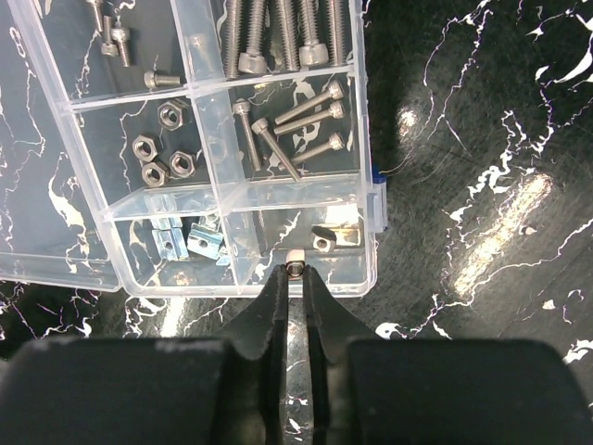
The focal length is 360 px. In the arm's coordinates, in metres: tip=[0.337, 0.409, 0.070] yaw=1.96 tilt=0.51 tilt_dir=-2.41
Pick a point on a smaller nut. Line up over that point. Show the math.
Smaller nut: at (155, 171)
Going straight down, the gripper lands at: (315, 223)
Error right in the picture ≈ -0.091 m
Error up in the picture ≈ 0.025 m
Picture right, in the arm's axes = (cos(yaw), sin(yaw)) = (cos(1.96), sin(1.96)) = (-0.379, 0.925)
Picture up, in the arm's axes = (-sin(yaw), cos(yaw)) = (-0.925, -0.379)
Move = error right * picture right + error up * picture up = -0.091 * (-0.379, 0.925) + 0.025 * (-0.925, -0.379) = (0.011, -0.094) m
New position = tip + move = (0.337, 0.409) + (0.011, -0.094) = (0.348, 0.315) m
Distance to move = sqrt(0.011^2 + (-0.094)^2) = 0.095 m
Lined up before moving (within 0.02 m)? 0.095 >= 0.02, so no
